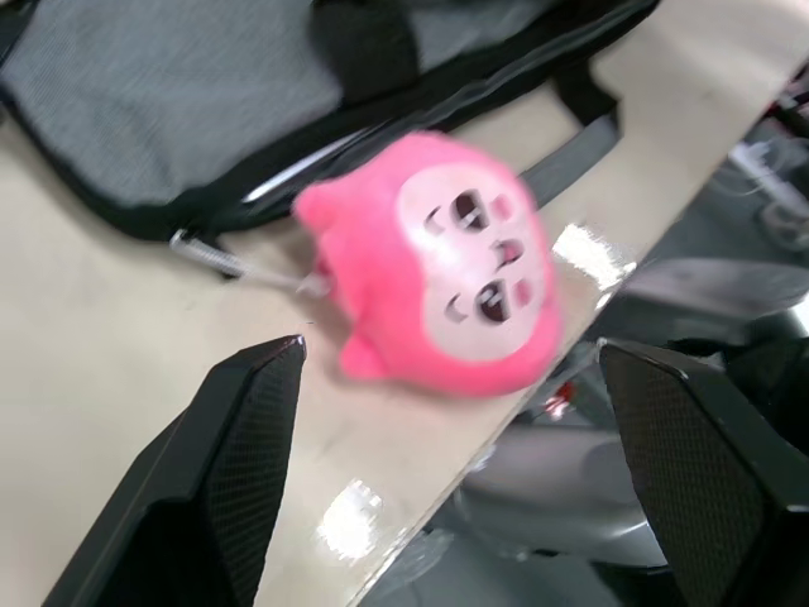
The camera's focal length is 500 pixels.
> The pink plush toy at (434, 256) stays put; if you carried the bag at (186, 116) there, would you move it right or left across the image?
right
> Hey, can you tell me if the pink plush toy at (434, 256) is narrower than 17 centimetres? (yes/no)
Yes.
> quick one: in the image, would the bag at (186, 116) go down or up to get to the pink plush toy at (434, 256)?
down
